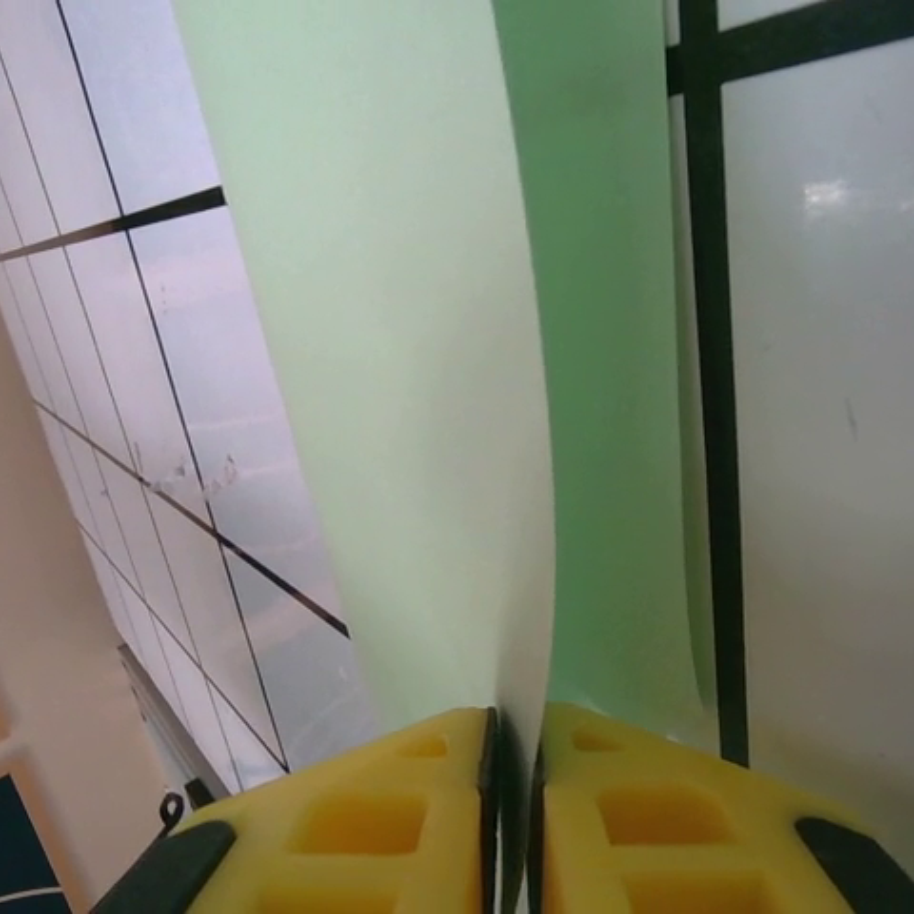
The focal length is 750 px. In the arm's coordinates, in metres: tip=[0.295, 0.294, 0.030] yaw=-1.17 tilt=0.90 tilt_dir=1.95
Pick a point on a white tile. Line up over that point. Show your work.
White tile: pixel (128, 46)
Going straight down, the gripper lands at: (581, 699)
Offset right in the image ≈ -0.146 m
Offset up in the image ≈ 0.086 m
Image right, in the arm's axes = (cos(yaw), sin(yaw)) = (cos(-1.17), sin(-1.17)) = (0.390, -0.921)
Image up, in the arm's axes = (-sin(yaw), cos(yaw)) = (0.921, 0.390)
Move = offset right × image right + offset up × image up = -0.146 × (0.390, -0.921) + 0.086 × (0.921, 0.390) = (0.022, 0.168) m
Target = tip + move = (0.295, 0.294) + (0.022, 0.168) = (0.317, 0.462) m
Length of the move = √(0.022² + 0.168²) = 0.169 m
Lined up before the move (within 0.02 m)? 0.169 ≥ 0.02, so no
